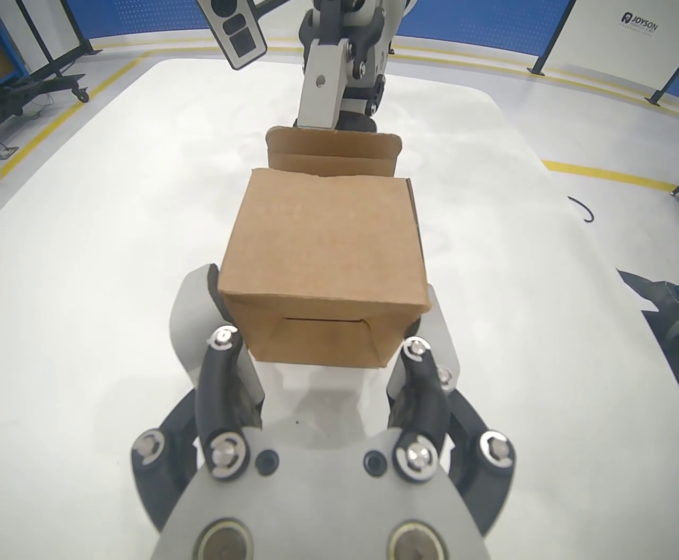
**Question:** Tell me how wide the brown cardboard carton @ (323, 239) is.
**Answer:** Roughly 7.9 cm

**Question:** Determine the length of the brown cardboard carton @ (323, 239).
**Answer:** Roughly 12.3 cm

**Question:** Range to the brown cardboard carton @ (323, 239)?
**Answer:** Roughly 10.6 cm

